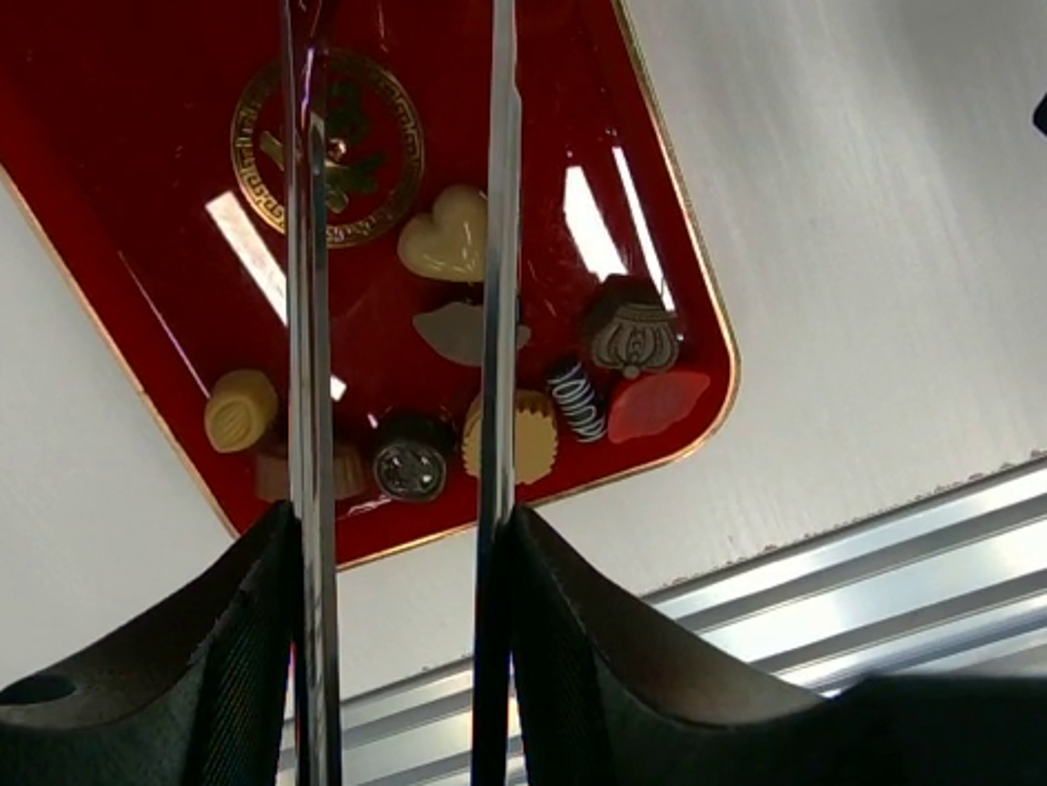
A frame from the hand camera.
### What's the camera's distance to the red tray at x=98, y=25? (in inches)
Roughly 9.2 inches from the viewpoint.

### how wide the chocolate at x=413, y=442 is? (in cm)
Somewhere near 2.3 centimeters.

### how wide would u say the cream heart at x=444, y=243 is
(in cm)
2.3 centimeters or so.

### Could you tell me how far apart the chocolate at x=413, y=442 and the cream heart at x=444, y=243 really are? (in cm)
Estimated: 6.2 centimeters.

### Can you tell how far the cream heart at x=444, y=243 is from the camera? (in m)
Depth: 0.241 meters.

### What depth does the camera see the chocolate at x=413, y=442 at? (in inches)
About 10.5 inches from the camera.

